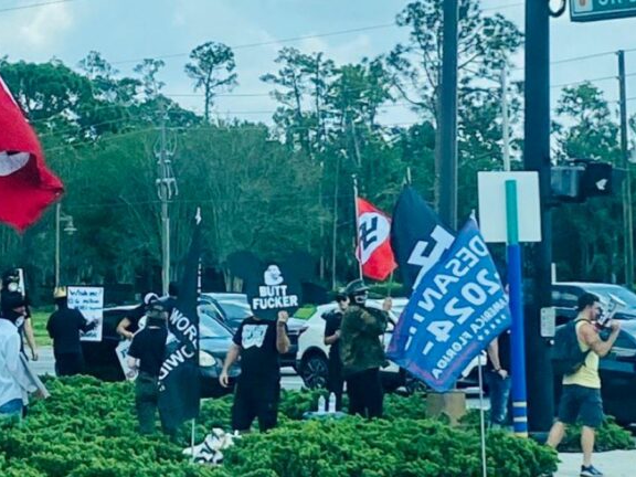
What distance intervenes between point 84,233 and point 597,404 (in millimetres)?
61639

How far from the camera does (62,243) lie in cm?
7000

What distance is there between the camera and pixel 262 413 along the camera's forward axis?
12.2 metres

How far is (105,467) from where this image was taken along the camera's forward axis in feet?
30.2

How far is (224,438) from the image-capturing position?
38.3ft

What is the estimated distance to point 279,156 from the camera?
64.5 m

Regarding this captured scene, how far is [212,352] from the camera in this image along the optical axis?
2118 centimetres

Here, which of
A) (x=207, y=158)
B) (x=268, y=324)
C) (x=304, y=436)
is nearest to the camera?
(x=304, y=436)

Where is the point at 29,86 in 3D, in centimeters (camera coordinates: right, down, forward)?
(-1662, -874, 7821)

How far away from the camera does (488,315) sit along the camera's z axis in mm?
10231

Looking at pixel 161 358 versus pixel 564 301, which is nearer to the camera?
pixel 161 358

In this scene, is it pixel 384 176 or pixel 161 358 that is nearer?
pixel 161 358

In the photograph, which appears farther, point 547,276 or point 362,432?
point 547,276

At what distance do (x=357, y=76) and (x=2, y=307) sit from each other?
2730 inches

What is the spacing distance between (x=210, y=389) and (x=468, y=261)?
1088 cm

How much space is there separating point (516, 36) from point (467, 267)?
183 feet

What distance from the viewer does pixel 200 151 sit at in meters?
65.2

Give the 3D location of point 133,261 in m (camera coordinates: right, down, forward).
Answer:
(-9.60, 1.17, 70.68)

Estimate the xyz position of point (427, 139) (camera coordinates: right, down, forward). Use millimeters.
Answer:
(6115, -5504, 76349)

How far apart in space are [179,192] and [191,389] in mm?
54876

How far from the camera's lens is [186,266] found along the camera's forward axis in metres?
10.7

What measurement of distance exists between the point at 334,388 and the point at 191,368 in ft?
14.3

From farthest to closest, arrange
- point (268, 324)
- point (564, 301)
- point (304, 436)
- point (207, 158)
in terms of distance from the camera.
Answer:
point (207, 158)
point (564, 301)
point (268, 324)
point (304, 436)
